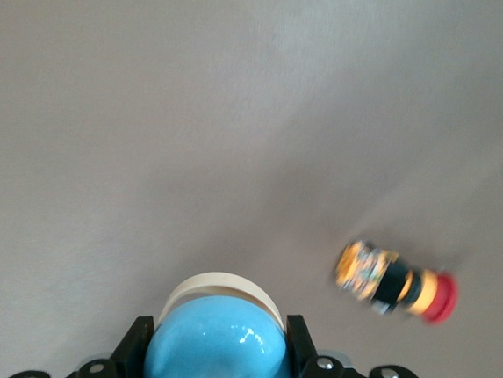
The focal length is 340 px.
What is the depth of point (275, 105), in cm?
24.3
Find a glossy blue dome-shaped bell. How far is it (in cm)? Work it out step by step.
Location: (219, 341)
Edges: (147, 355), (287, 355)
Size in the image = 287 − 147 = 140 px
Physical size ≈ 5.1 cm
Distance from the camera = focal length × physical size ÷ size in the image = 340 × 5.1 ÷ 140 = 12.4 cm
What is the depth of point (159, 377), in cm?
11.8
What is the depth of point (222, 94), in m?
0.242
